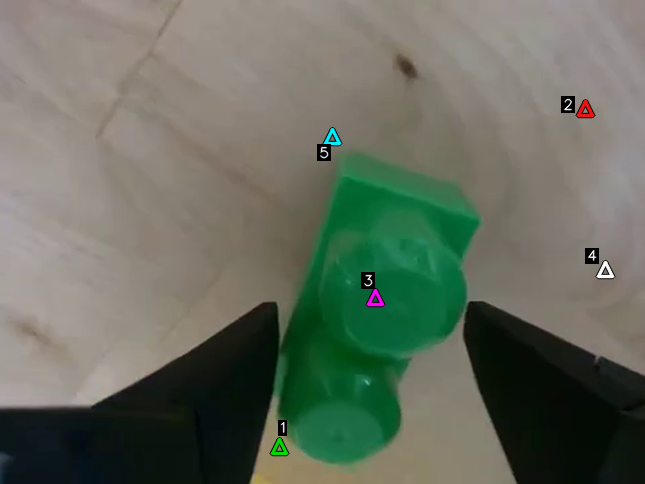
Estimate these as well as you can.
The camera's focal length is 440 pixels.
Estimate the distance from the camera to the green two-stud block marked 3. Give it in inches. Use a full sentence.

The green two-stud block marked 3 appears at a camera distance of 3.2 inches.

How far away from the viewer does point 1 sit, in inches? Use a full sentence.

The camera depth at point 1 is 5.8 inches.

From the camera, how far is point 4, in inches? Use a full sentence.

Seen from the camera, point 4 lies at a depth of 4.4 inches.

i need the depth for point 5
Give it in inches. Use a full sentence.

In camera coordinates, point 5 has a depth of 4.1 inches.

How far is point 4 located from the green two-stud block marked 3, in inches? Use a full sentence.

Measured in 3D, the distance from point 4 to the green two-stud block marked 3 is 2.8 inches.

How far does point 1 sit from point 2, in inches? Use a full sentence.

The vector from point 2 to point 1 has a length of 5.3 inches.

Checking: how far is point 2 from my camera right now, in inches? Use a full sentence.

Looking through the camera, point 2 is about 3.8 inches away.

